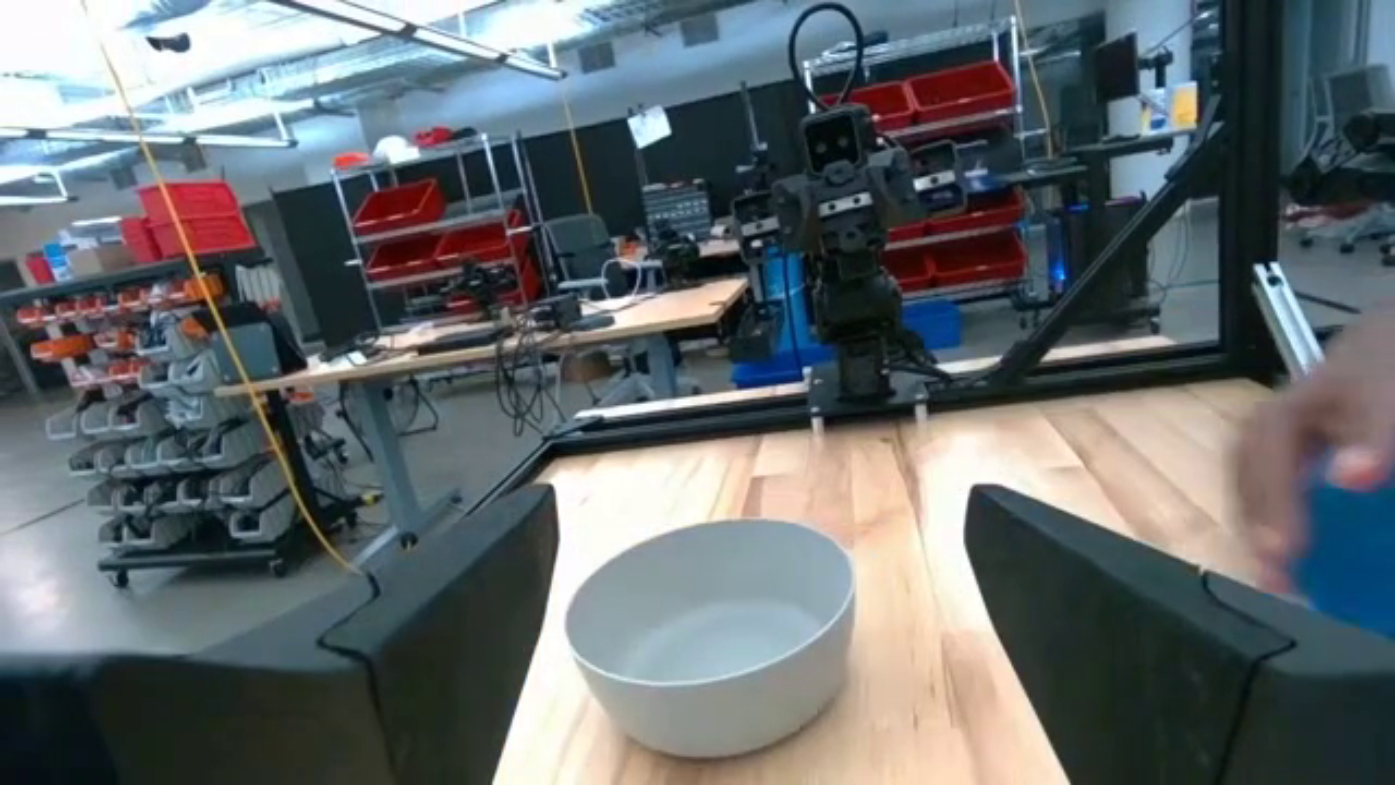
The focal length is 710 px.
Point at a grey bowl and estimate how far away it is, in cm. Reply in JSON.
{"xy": [709, 633], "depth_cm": 44.4}
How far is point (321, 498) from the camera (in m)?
2.70
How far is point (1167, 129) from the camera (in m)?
3.37
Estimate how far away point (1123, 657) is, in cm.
7.3
